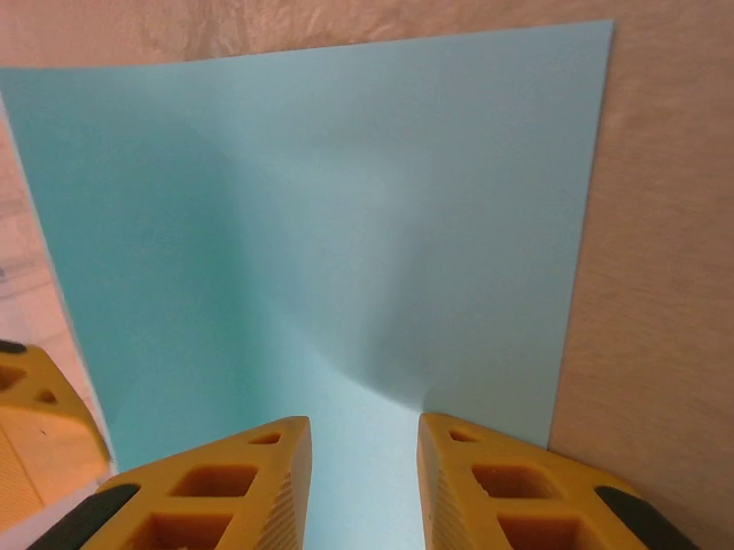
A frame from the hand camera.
Which object lies further away from the lens, point (274,28) or point (219,376)? Reply in plain English.
Answer:
point (219,376)
please estimate depth for point (373,471)
Reply in plain English.
Answer:
Point (373,471) sits about 111 mm away.
Please report the distance between the lens and point (254,439). Reply in plain English.
Answer:
79 mm.
Point (254,439) from point (273,148), distance? Reply in plain English.
Answer:
That's roughly 57 mm.
How far does the camera sit from point (273,148)? Reply in plain English.
Answer:
Roughly 94 mm.
Point (327,329) is how far from the camera? Reply in plain English.
Answer:
Around 103 mm.
So how far away from us is point (341,448) in this picture? Reply in plain English.
Answer:
The camera is 117 mm from point (341,448).
